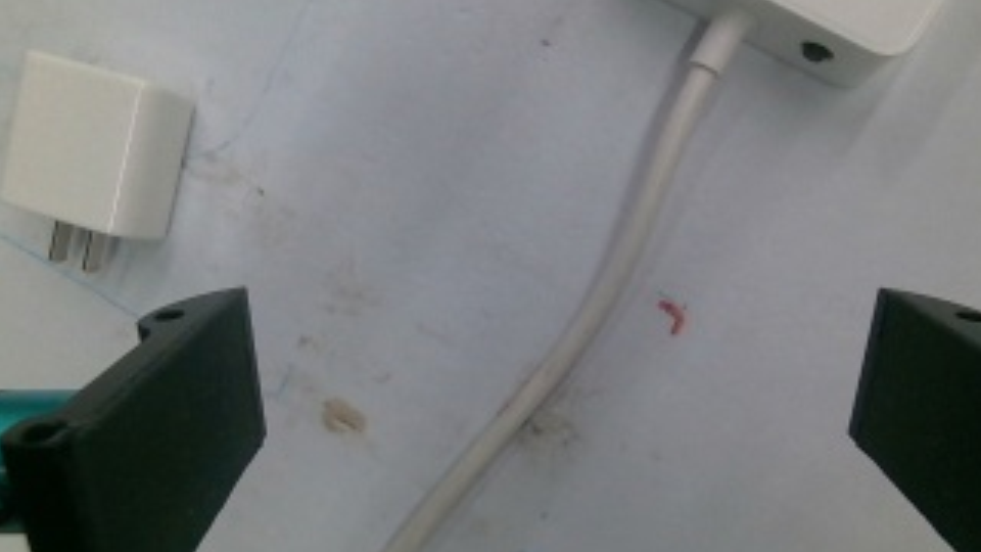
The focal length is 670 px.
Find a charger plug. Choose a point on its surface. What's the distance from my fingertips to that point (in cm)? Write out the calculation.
Where the fingertips would meet: pixel (553, 354), depth ≈ 11.4 cm
Charger plug: pixel (99, 157), depth ≈ 20.2 cm
Ahead = object depth - fingertip depth = 20.2 - 11.4 = 8.8 cm
Right of the fingertips ≈ -13.1 cm
Down from the fingertips ≈ -5.4 cm
Total distance = √(ahead² + right² + down²) = √(8.8² + (-13.1)² + (-5.4)²) = 16.7 cm
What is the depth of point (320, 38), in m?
0.216
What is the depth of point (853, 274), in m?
0.199
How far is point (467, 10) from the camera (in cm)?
20.9
